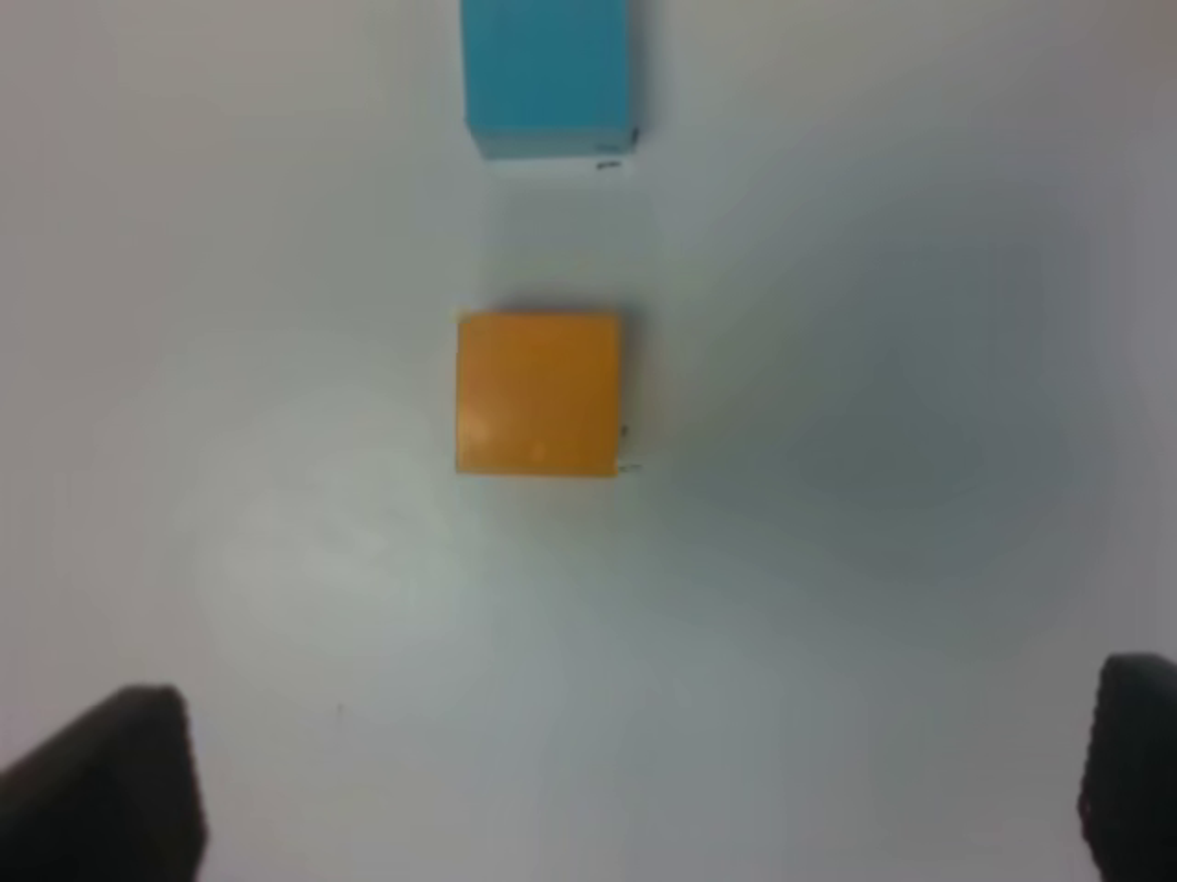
the orange cube near [537, 390] real width:
4.2 centimeters
the blue cube near [545, 74] distance from the orange cube near [537, 390]:
7.9 centimeters
range to the blue cube near [545, 74]:
28.0 centimeters
